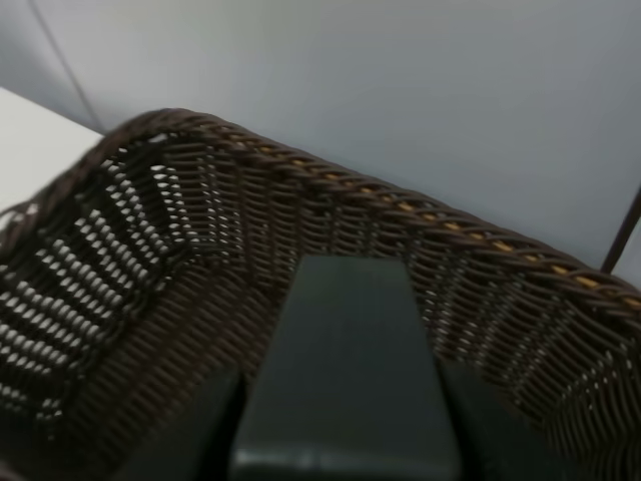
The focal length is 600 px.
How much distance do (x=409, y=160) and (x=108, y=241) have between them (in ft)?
0.627

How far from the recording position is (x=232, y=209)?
380 millimetres

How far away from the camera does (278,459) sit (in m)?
0.081

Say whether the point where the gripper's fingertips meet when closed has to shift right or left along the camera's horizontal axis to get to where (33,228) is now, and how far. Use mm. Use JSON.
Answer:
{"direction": "left", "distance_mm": 158}

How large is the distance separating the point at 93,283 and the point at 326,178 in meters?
0.163

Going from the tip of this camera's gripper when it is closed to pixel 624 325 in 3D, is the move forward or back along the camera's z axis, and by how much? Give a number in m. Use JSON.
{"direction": "forward", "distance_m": 0.160}

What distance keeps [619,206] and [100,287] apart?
30.3 centimetres

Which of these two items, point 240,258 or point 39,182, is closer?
point 240,258

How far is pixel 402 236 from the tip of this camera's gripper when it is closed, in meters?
0.202

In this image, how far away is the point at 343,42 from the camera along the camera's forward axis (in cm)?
33.5

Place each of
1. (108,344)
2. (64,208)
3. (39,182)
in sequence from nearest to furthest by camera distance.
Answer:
(64,208) < (108,344) < (39,182)

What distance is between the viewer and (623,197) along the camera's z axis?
1.037ft

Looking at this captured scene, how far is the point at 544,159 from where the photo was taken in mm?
323

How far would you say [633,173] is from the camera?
0.303m

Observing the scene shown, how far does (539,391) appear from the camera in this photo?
0.339m

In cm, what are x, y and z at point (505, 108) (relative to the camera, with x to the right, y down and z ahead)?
(9.6, -7.1, 31.3)

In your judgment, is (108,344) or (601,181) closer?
(601,181)

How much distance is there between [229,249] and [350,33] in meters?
0.159

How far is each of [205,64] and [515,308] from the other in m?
0.254

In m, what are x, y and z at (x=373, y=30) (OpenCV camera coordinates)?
(0.029, -0.113, 0.319)

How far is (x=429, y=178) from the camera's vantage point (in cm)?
37.7

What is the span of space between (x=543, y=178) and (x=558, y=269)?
0.214 ft

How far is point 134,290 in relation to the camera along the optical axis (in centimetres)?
39.7

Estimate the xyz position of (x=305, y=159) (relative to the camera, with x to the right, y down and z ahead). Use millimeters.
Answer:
(-7, -47, 328)

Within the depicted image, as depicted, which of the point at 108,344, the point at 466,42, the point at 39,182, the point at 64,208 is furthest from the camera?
the point at 39,182

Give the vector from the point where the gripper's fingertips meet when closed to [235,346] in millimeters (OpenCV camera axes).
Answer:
(-57, 33, 263)

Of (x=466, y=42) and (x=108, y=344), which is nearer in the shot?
(x=466, y=42)
